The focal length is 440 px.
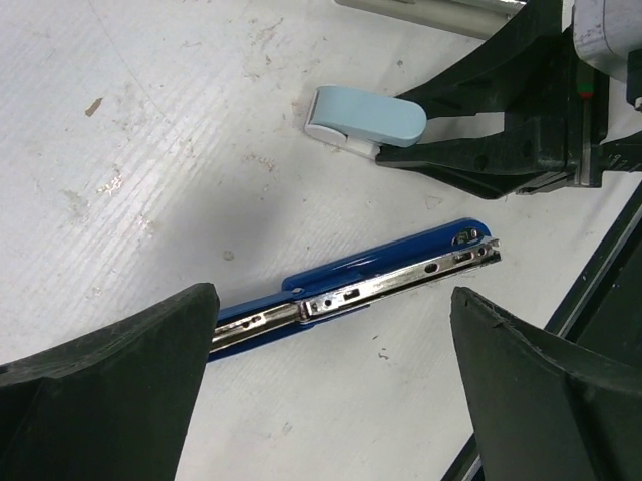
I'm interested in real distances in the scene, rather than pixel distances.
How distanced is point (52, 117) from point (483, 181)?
241 millimetres

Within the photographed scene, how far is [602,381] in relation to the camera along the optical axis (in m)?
0.067

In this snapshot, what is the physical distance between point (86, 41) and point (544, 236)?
33.1cm

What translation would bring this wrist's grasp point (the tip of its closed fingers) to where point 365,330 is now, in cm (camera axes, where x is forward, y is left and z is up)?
(15.4, -2.7, -4.4)

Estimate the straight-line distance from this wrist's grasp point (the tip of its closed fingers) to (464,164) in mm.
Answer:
118

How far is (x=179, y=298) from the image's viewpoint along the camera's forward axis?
5.08 inches

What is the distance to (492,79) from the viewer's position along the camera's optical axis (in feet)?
0.703

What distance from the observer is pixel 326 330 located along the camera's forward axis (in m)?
0.296

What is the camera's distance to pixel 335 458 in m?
0.312

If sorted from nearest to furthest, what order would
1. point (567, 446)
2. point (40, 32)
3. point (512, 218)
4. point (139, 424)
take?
point (567, 446) < point (139, 424) < point (40, 32) < point (512, 218)

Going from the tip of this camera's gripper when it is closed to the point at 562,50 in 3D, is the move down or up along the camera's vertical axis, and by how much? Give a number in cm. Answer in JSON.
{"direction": "up", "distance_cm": 10.0}

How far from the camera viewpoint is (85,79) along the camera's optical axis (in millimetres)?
244

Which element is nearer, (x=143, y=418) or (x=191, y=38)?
(x=143, y=418)

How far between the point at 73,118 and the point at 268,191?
11.3 centimetres

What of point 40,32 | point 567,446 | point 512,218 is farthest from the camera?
point 512,218

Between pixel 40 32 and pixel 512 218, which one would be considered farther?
pixel 512 218

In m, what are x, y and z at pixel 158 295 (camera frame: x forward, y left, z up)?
(0.268, 0.097, -0.033)

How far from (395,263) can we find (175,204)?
0.143 meters

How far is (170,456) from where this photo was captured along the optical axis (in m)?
0.114

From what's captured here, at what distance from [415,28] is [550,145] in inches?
5.94

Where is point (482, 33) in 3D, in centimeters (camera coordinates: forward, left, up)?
(29.0, -11.0, 14.1)

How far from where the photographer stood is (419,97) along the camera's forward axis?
247 millimetres

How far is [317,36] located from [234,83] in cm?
6.0

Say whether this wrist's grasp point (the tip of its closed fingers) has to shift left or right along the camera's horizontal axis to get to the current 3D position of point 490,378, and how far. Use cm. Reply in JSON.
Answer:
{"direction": "right", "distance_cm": 3.8}

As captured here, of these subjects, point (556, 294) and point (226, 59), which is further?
point (556, 294)

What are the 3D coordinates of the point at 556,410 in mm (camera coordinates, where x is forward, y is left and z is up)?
(72, -41, -29)

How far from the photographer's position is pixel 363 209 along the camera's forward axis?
29.1 cm
